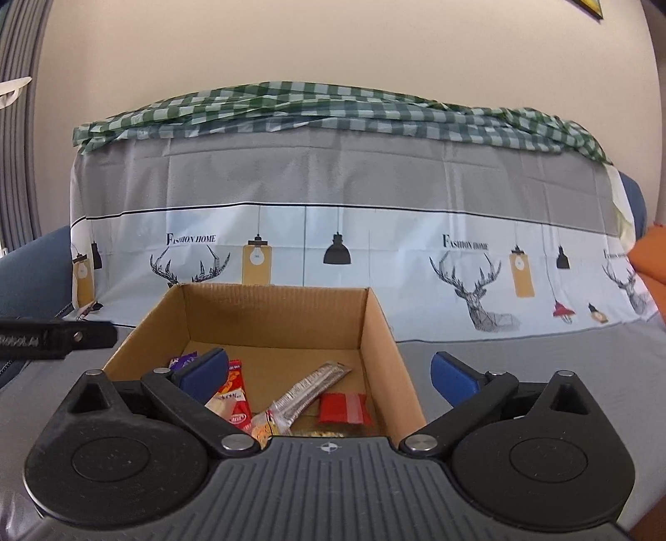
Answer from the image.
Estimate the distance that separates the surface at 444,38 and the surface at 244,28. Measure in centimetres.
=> 58.1
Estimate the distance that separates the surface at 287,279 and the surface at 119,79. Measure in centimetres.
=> 82.4
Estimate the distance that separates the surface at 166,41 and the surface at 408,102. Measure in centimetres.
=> 72.6
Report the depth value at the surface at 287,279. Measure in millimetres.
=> 643
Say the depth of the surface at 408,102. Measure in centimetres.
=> 64.7
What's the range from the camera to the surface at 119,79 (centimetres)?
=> 63.9
